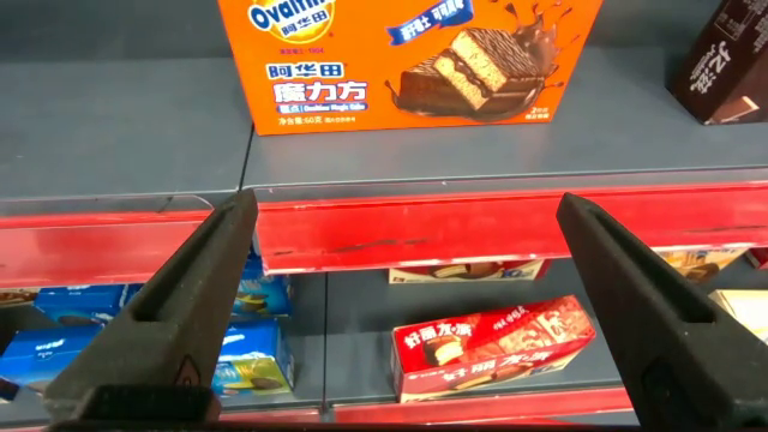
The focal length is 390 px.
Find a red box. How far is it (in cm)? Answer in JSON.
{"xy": [492, 348], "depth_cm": 44.0}
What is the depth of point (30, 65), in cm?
26.9
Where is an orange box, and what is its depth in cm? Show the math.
Position in the image: (408, 60)
Edges: (237, 68), (574, 68)
Span in pixels = 574 - 237 = 337 px
Physical span: about 17.3 cm
Depth = focal length * physical span / span in pixels = 390 * 17.3 / 337 = 20.0 cm
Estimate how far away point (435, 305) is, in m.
0.572
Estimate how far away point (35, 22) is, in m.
0.307
